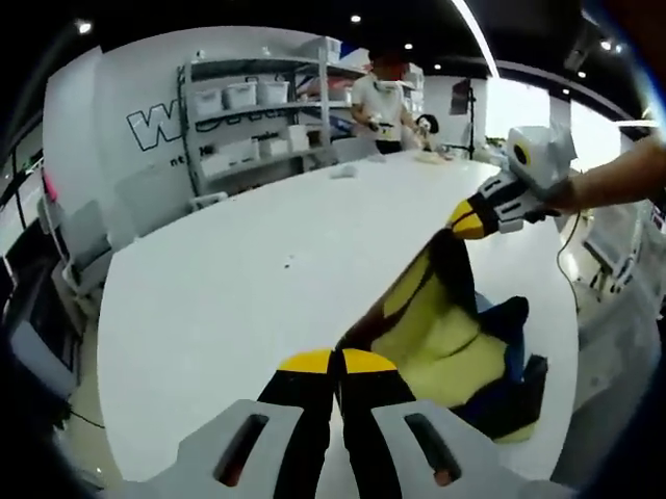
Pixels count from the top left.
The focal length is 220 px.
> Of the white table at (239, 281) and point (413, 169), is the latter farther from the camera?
yep
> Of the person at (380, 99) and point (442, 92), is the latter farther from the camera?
yep
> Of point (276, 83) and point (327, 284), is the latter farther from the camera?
nope
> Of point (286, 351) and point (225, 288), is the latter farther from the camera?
yep
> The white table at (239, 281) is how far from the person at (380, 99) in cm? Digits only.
172.6
